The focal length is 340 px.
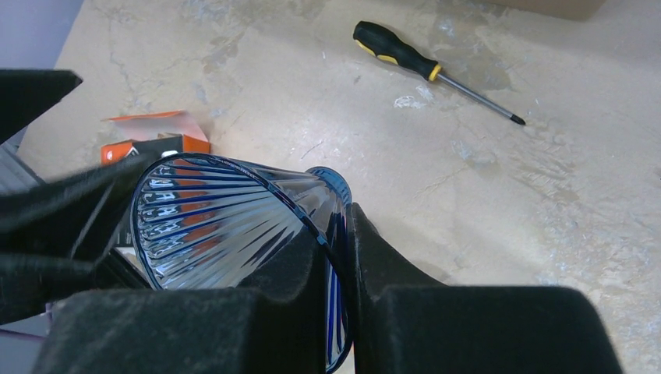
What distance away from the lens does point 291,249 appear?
106mm

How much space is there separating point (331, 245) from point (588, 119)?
1.085 ft

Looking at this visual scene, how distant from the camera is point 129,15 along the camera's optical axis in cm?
50.2

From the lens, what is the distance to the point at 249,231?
0.474ft

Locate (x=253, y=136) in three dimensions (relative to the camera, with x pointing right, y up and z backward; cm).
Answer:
(-10.4, 6.9, -42.6)

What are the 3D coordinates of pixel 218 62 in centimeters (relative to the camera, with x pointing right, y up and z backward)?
(-15.7, 17.2, -44.8)

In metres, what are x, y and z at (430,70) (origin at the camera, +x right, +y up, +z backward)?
(0.096, 0.124, -0.344)

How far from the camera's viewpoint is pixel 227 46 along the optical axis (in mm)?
445

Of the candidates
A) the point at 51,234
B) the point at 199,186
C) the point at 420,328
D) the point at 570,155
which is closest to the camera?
the point at 420,328

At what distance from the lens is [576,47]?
0.322 meters

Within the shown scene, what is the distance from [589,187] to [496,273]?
4.61 inches

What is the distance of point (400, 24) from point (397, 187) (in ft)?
0.597

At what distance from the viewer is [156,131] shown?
16.06 inches

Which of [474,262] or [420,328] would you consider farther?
[474,262]

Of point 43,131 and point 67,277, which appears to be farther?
point 43,131

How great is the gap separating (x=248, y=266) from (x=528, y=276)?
291 mm

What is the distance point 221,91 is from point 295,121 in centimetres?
11.8

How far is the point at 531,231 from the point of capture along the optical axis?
0.327 metres

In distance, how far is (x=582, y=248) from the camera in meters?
0.313

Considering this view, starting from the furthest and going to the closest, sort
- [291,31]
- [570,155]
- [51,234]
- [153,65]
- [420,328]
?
[153,65], [291,31], [570,155], [51,234], [420,328]

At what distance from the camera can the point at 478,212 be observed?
34.2 centimetres

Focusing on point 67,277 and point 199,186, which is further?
point 67,277

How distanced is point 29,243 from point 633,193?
0.448m
